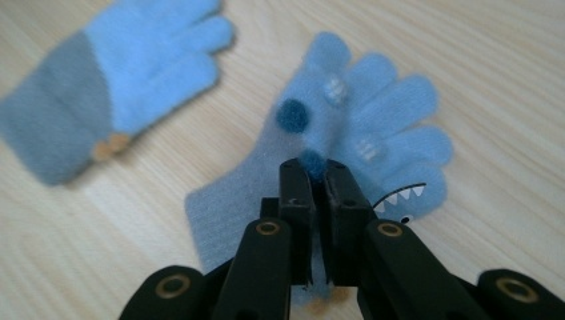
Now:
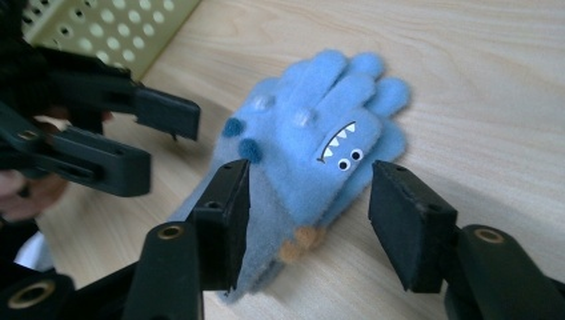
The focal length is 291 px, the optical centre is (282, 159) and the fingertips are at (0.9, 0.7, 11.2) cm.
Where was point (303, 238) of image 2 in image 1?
[114, 142]
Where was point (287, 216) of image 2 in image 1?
[105, 122]
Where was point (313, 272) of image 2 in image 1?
[115, 172]
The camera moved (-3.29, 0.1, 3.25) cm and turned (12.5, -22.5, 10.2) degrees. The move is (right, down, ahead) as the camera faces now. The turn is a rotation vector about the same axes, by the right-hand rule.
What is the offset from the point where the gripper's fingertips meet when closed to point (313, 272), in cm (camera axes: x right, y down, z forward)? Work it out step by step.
Match in image 1: (115, 172)
Lens distortion: small
Without the rotation = (115, 172) rotated by (-12.5, 22.5, -10.2) degrees = (250, 249)
Parallax in x = 250 − 313 = -63 px
Pixels from centre = 250 − 282 = -32 px
Depth = (focal length × move right − pixels from centre × move ahead) / parallax = (291 × (-3.29) − (-32) × 3.25) / (-63) = (-957.39 − (-104)) / (-63) = -853.39 / (-63) = 13.5 cm
Right of the camera = (x − centre x) × depth / focal length = (313 − 282) × 13.5 / 291 = 1.4 cm
Down from the camera = (y − centre y) × depth / focal length = (272 − 159) × 13.5 / 291 = 5.2 cm
Offset = (right, down, depth) − fingertips = (1.4, 5.2, 13.5) − (0.9, 0.7, 11.2) = (0.5, 4.5, 2.3) cm
Between the fingers? no
